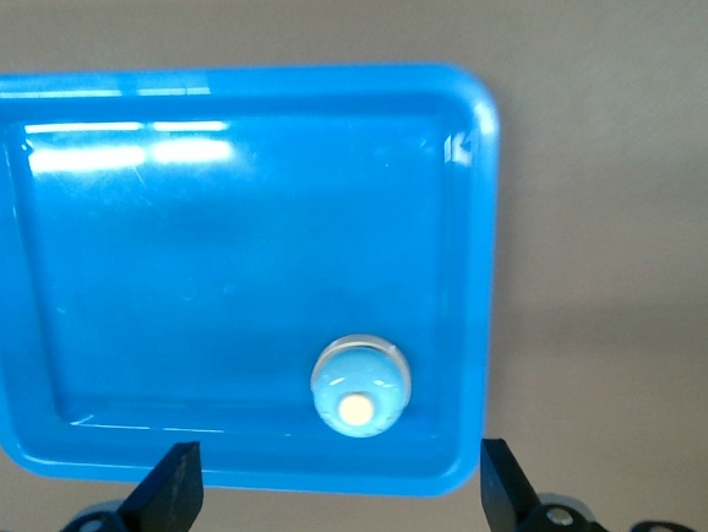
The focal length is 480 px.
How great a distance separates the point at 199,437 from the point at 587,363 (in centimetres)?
27.5

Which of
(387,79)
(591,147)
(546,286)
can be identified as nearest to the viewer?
(387,79)

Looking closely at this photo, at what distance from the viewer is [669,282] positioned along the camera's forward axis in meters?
0.286

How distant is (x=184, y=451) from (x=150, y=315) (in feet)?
0.696

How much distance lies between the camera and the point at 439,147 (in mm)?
281

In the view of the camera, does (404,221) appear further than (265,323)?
No

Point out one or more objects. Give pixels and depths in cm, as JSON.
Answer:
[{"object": "bell", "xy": [361, 387], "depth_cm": 28.3}]

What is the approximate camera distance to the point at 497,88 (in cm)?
27.4

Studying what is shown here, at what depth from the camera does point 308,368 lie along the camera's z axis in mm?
326

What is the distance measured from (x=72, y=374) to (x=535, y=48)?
380mm

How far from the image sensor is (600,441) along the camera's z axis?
31.4cm

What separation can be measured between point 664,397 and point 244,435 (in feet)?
0.947

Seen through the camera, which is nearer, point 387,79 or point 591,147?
point 387,79

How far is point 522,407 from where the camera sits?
0.316 metres

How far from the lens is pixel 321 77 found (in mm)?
254

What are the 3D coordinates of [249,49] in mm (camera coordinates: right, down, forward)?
(-62, -129, 286)

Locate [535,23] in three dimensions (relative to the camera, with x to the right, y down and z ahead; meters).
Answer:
(0.102, -0.136, 0.264)

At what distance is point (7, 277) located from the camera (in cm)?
32.3
